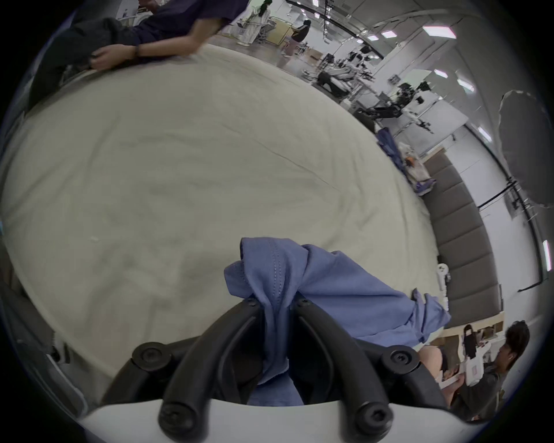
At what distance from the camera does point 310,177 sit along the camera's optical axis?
293mm

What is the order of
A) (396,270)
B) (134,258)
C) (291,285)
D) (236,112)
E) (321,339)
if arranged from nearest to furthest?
1. (321,339)
2. (291,285)
3. (134,258)
4. (236,112)
5. (396,270)

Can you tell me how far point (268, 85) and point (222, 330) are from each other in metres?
0.644

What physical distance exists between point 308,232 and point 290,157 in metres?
0.149

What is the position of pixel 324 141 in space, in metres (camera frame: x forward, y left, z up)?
(0.398, -0.128, 0.220)

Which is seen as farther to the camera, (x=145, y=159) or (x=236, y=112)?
(x=236, y=112)

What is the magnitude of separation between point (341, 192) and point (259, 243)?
0.270m

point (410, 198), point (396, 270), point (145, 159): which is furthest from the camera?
point (410, 198)

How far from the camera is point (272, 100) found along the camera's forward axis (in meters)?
0.385

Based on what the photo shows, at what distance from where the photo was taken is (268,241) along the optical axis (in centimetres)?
11.5

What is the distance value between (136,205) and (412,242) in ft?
2.311

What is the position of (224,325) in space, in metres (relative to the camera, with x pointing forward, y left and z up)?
(0.065, 0.025, -0.049)

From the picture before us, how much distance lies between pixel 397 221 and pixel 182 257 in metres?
0.555

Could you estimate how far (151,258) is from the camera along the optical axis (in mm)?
130

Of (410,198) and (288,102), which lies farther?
(410,198)

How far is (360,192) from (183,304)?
1.340 feet

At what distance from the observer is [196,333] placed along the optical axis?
12.1cm

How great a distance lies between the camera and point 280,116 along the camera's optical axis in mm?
355

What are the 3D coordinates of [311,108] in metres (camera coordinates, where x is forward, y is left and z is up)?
(0.494, -0.126, 0.416)

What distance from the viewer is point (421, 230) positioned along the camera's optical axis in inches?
21.79

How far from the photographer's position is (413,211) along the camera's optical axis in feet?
1.891

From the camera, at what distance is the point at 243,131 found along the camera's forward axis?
0.874 feet
